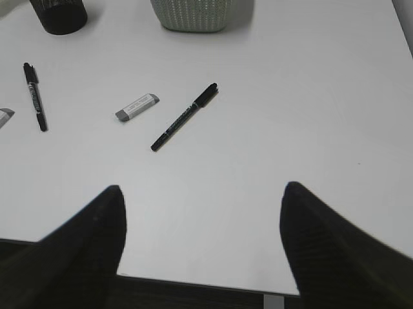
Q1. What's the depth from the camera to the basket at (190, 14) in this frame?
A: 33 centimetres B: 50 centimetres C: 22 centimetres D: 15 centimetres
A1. B: 50 centimetres

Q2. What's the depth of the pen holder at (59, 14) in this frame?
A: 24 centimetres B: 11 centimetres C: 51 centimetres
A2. C: 51 centimetres

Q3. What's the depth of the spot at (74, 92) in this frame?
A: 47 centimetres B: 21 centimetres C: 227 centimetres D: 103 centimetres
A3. A: 47 centimetres

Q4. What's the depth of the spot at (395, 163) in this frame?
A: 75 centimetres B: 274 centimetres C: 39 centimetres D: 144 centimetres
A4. C: 39 centimetres

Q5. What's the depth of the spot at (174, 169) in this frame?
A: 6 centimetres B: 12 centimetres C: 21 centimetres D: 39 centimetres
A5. D: 39 centimetres

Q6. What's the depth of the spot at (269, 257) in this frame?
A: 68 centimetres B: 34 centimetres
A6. B: 34 centimetres

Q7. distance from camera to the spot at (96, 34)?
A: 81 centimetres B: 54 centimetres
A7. B: 54 centimetres

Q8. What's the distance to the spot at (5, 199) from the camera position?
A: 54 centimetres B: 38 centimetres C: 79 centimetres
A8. B: 38 centimetres

